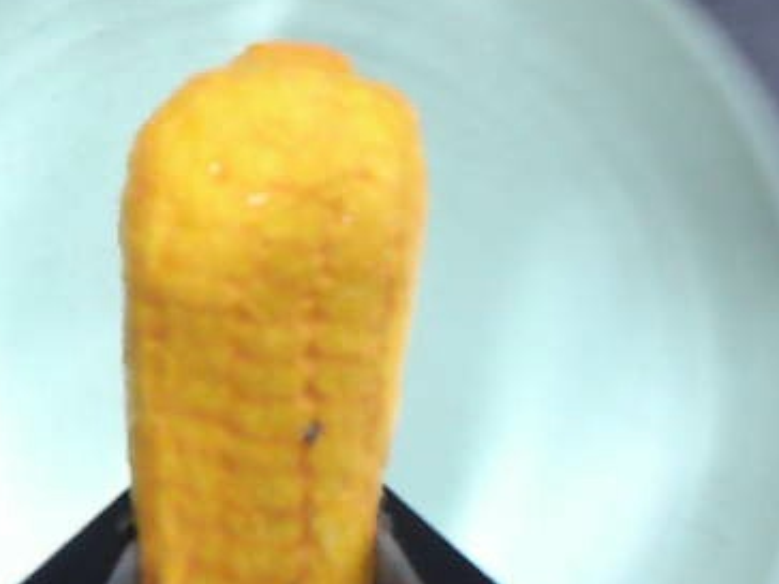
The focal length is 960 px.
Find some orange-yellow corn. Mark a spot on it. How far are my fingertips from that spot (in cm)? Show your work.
Where the fingertips would meet: at (256, 512), depth ≈ 13.4 cm
Orange-yellow corn: at (275, 191), depth ≈ 9.2 cm
Forward = object depth - fingertip depth = 9.2 - 13.4 = -4.2 cm
Right of the fingertips ≈ 0.2 cm
Down from the fingertips ≈ -3.9 cm
Straight-line distance = √(forward² + right² + down²) = √((-4.2)² + 0.2² + (-3.9)²) = 5.7 cm
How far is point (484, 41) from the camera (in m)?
0.172
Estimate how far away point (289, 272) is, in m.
0.094
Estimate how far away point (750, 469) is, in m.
0.186
